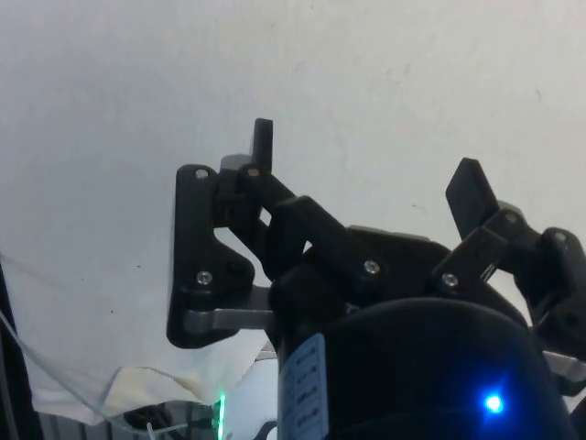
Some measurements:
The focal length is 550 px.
(1) For this image, determine the depth of the spot at (90,163). Write numbers in words.
Solution: fifty-six centimetres
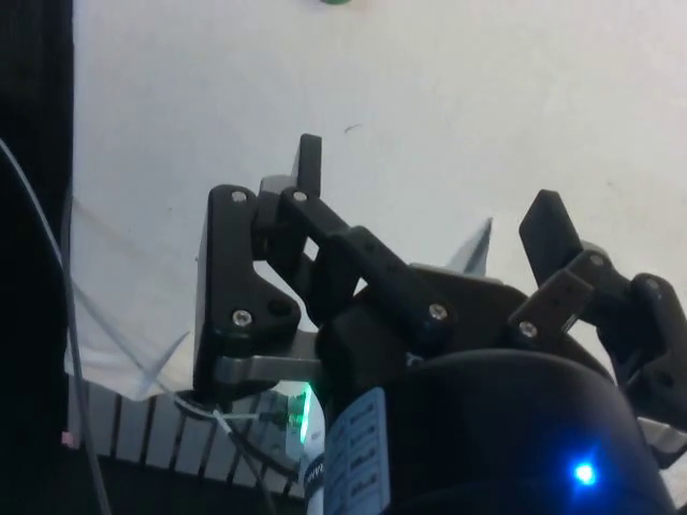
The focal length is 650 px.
(2) For this image, determine the depth of the spot at (512,108). Write numbers in words.
Solution: fifty-two centimetres
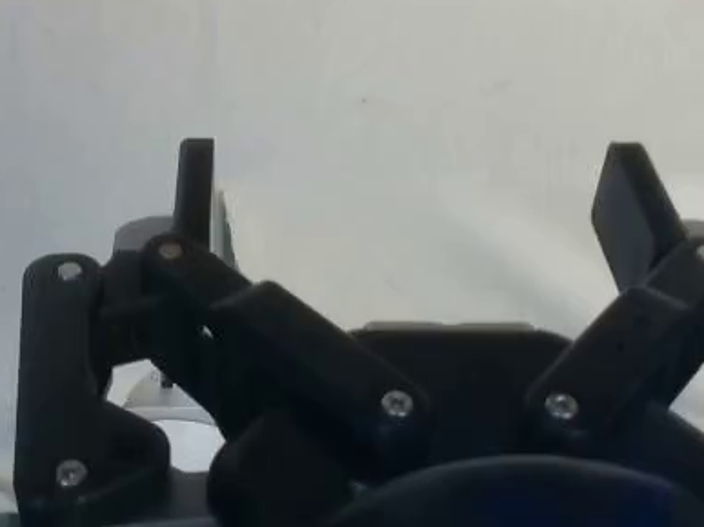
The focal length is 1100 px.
(3) For this image, determine the depth of the spot at (435,49). Write numbers in words.
Solution: sixty-two centimetres
